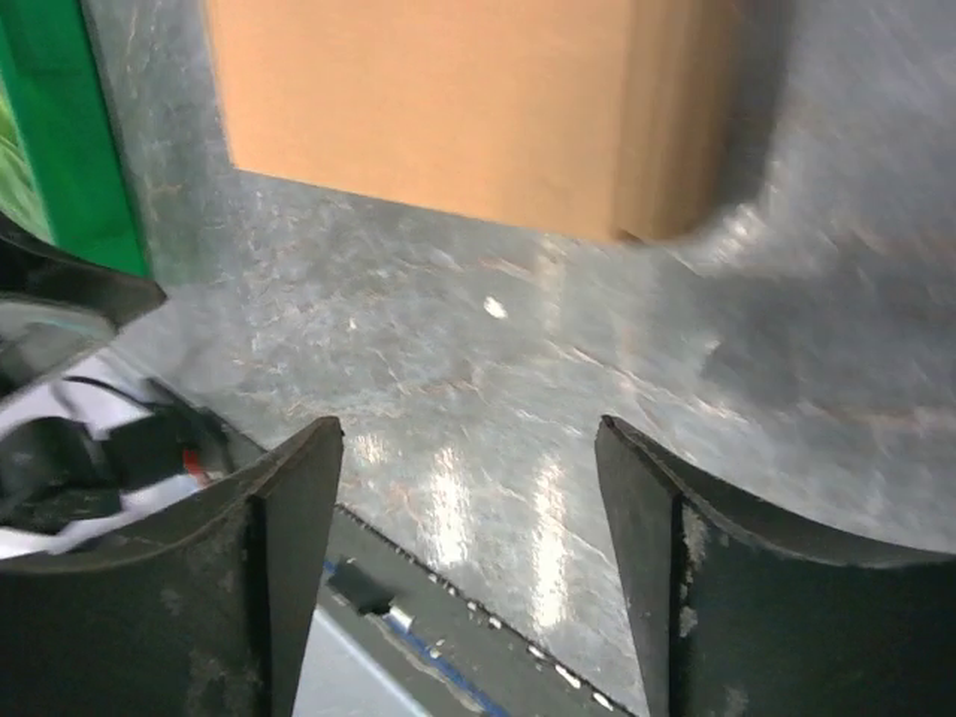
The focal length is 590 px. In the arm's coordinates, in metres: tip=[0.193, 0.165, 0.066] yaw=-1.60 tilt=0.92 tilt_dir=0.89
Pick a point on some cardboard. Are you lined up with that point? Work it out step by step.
Cardboard: at (553, 115)
Spot straight below the gripper: (596, 369)
Error right in the image ≈ 0.007 m (measured parallel to the ground, though from here the point appears left of the landing spot)
Error up in the image ≈ 0.074 m
Image right, in the arm's axes = (cos(yaw), sin(yaw)) = (cos(-1.60), sin(-1.60)) = (-0.029, -1.000)
Image up, in the arm's axes = (-sin(yaw), cos(yaw)) = (1.000, -0.029)
Move = error right * image right + error up * image up = 0.007 * (-0.029, -1.000) + 0.074 * (1.000, -0.029) = (0.074, -0.009) m
New position = tip + move = (0.193, 0.165) + (0.074, -0.009) = (0.267, 0.156) m
Distance to move = sqrt(0.074^2 + (-0.009)^2) = 0.075 m
Lined up (within 0.02 m)? 0.075 >= 0.02, so no
